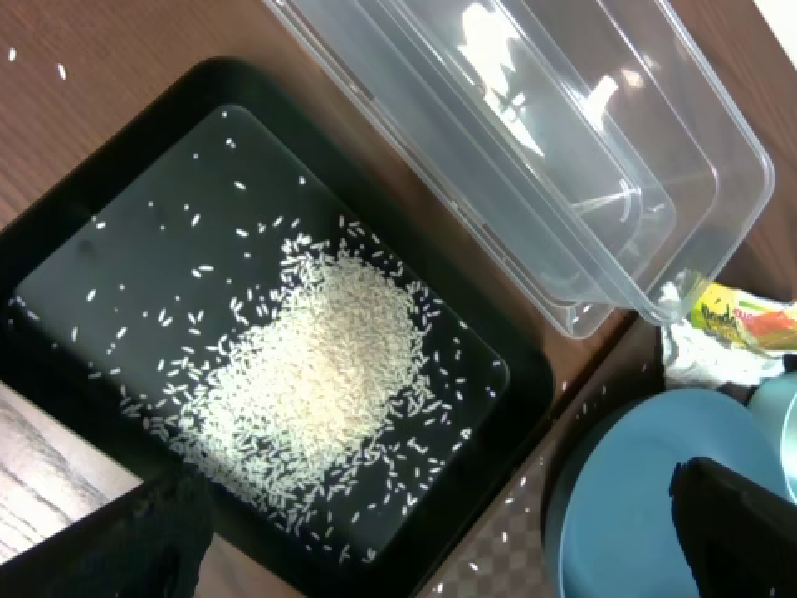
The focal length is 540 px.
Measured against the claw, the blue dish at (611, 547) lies right.
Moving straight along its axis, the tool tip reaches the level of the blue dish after 20.1 cm.
